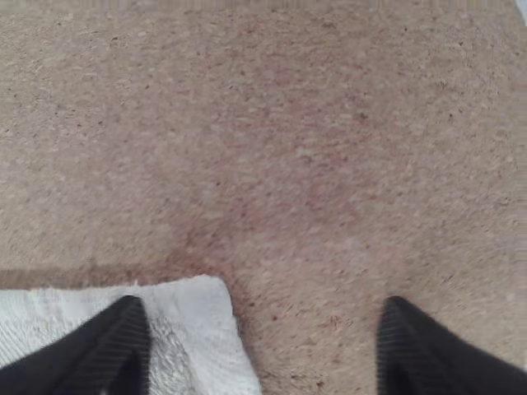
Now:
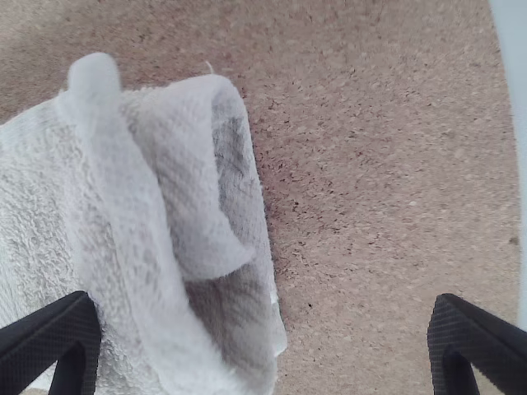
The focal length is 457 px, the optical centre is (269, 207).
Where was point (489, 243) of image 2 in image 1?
out of view
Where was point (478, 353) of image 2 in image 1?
on the gripper
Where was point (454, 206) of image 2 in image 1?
out of view
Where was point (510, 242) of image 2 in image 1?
out of view
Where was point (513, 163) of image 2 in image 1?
out of view
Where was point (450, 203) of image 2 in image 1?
out of view
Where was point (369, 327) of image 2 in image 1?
out of view
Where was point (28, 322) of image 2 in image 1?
on the gripper
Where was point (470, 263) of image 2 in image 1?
out of view
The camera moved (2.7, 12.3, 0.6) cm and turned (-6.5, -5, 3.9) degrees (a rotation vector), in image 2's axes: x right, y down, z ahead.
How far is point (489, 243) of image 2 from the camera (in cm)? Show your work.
Same point in image 1: out of view, so can't triangulate
Estimated depth ≈ 12.0 cm
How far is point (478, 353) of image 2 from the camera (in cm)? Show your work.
Same point in image 1: it moves with the camera, so can't triangulate
Estimated depth ≈ 7.2 cm
